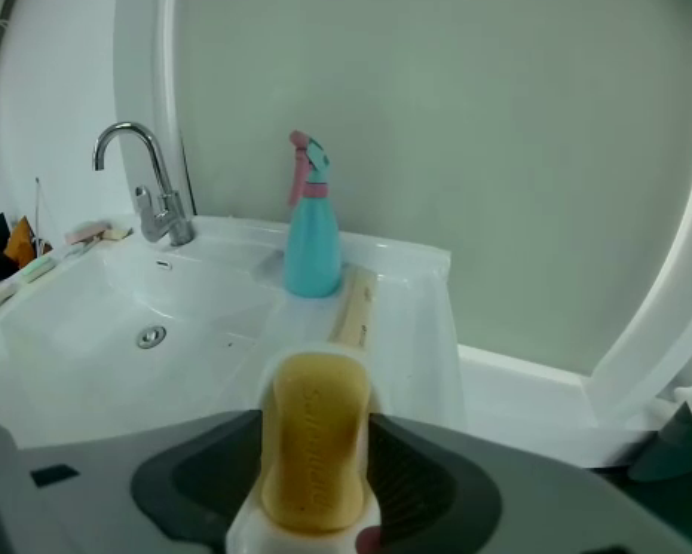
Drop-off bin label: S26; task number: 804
- Can you tell me whether the point seen at column 354, row 312 or the wall seen at column 469, row 153 is closer to the camera?
- The point seen at column 354, row 312.
- Would you say the spot at column 471, row 158 sits under 900 millimeters away from the camera?
- Yes.
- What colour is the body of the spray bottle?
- The body of the spray bottle is turquoise blue.
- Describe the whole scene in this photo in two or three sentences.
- A white sink with a curved chrome tap stands in front of a pale grey-green panel. A spray bottle and a long cream-coloured item sit on the sink's right side, with a few small items along its left edge. In the foreground, a yellow bar of soap is between the dark jaws of a gripper.
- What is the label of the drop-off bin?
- The drop-off bin label is S26.
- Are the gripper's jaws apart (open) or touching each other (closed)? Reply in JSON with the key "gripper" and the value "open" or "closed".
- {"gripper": "open"}
- Tell me which of the spot at column 309, row 118 and the spot at column 144, row 401 is more distant from the lens.
- The spot at column 309, row 118.
